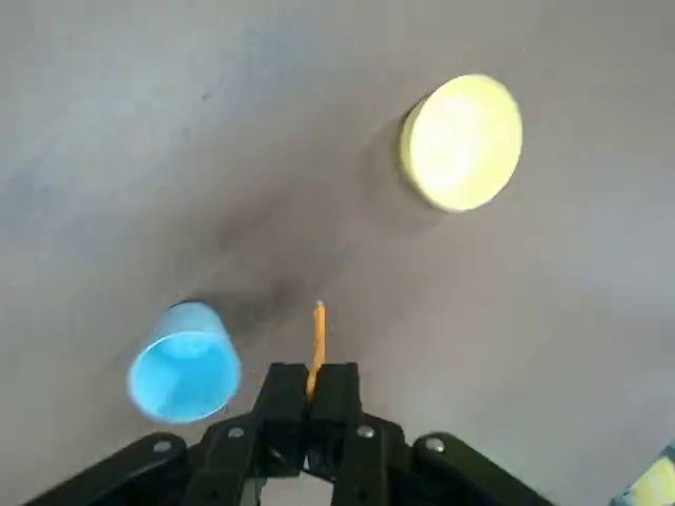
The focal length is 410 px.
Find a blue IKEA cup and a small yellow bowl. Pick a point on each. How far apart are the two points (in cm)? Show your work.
Blue IKEA cup: pixel (184, 376), depth: about 35.6 cm
Small yellow bowl: pixel (462, 134), depth: about 41.3 cm
Offset across the image: about 34.8 cm
Depth offset = 41.3 - 35.6 = 5.7 cm
Straight-line distance = sqrt(offset across the image^2 + depth offset^2) = sqrt(34.8^2 + 5.7^2) = 35.3 cm
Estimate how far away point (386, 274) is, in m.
0.43
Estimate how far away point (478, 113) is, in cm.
39.7
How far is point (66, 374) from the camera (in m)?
0.35
